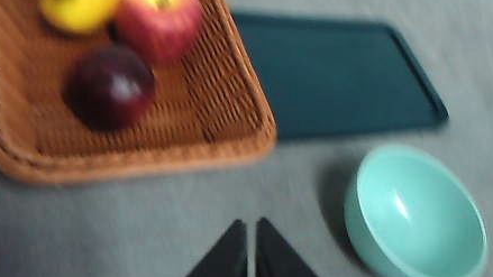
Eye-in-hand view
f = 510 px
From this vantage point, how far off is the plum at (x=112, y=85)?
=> That's 346 millimeters.
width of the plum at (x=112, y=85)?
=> roughly 62 millimeters
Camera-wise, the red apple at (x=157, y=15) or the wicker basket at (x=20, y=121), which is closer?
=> Pretty sure it's the wicker basket.
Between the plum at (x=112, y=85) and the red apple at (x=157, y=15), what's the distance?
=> Approximately 75 millimeters.
